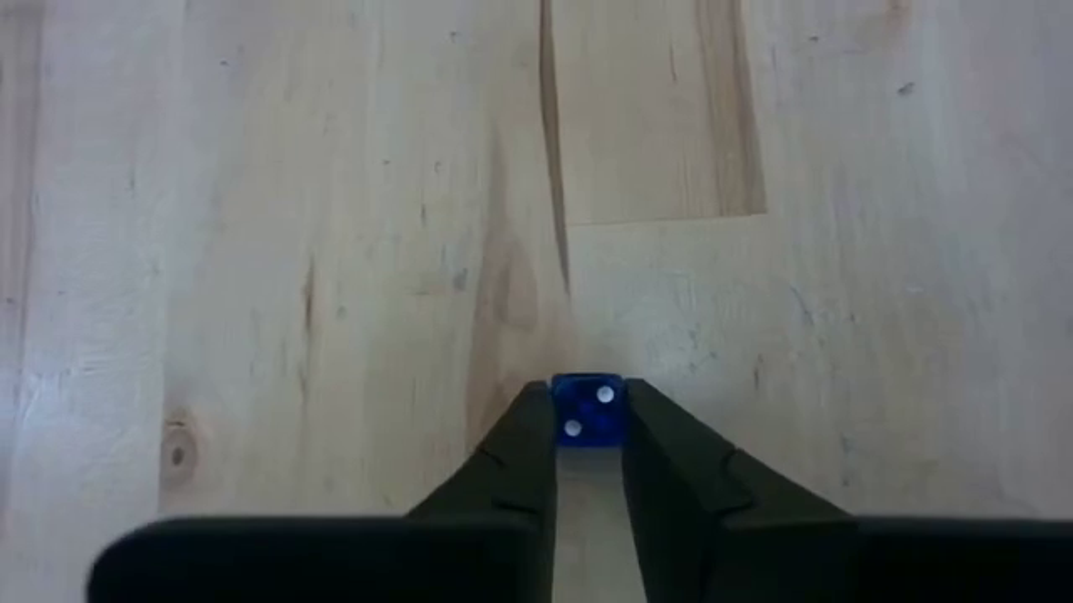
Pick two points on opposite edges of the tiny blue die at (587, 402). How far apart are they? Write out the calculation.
Actual size: about 1.4 cm
Opposite edges: (587, 374), (587, 448)
Apparent size = 448 - 374 = 74 px
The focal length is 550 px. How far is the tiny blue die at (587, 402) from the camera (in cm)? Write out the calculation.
Distance from the camera = focal length * actual size / apparent size = 550 * 1.4 / 74 = 10.4 cm
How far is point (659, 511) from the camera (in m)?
0.077
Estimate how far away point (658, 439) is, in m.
0.078
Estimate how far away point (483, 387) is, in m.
0.111
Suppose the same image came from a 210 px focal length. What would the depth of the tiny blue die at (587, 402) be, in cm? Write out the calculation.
Distance from the camera = focal length * actual size / apparent size = 210 * 1.4 / 74 = 4.0 cm
